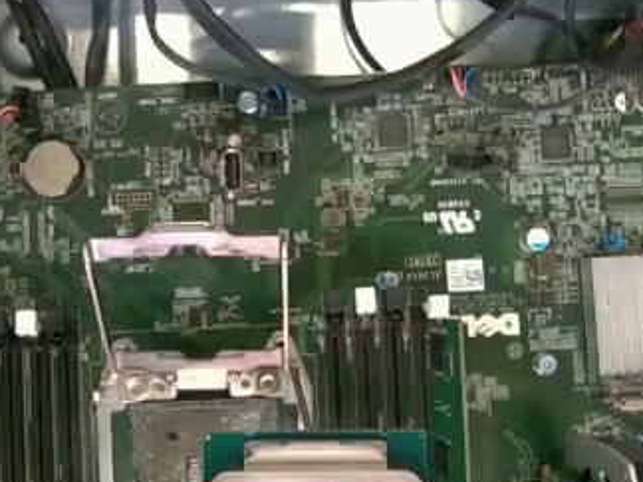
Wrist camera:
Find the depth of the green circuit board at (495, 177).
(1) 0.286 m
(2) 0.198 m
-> (1)
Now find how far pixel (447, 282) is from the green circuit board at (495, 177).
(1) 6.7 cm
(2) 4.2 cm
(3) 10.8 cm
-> (2)
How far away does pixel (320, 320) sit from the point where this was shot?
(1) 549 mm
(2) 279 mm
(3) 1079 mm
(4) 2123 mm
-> (2)
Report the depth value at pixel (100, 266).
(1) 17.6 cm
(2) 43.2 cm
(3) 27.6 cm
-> (3)
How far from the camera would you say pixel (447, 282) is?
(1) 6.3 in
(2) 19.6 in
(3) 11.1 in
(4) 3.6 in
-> (3)
